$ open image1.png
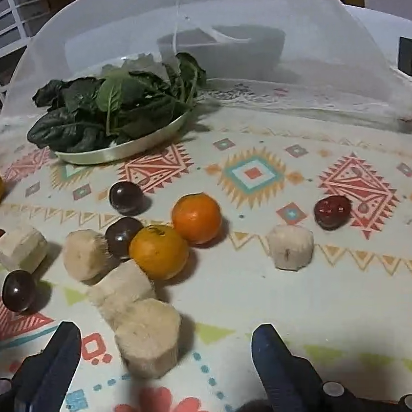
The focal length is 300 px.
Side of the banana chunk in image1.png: right.
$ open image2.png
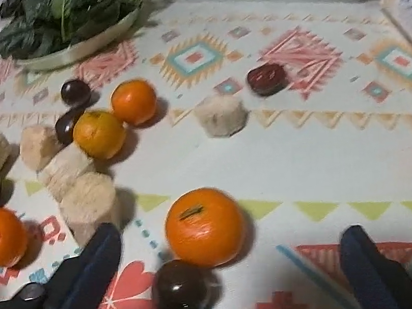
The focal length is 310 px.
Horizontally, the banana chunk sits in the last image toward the left.
